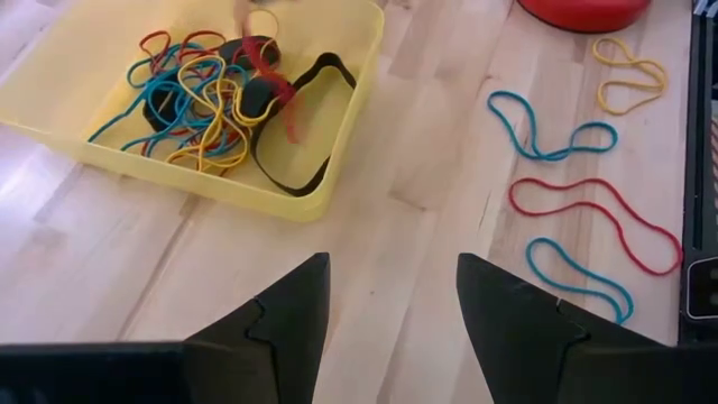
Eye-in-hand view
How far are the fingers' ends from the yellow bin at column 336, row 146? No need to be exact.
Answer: 7 inches in a straight line.
